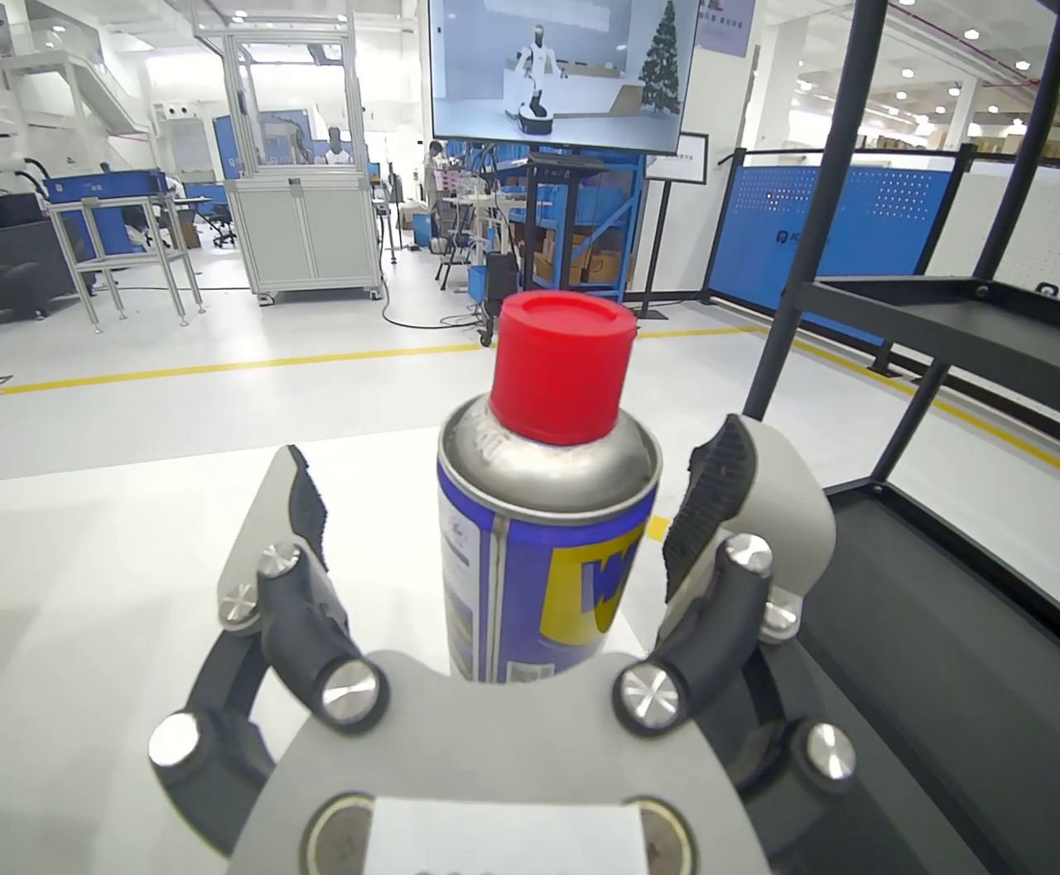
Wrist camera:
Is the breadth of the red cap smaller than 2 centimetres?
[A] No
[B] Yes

[A]

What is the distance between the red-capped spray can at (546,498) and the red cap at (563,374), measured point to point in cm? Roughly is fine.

3 centimetres.

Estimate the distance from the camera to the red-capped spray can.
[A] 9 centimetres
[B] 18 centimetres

[A]

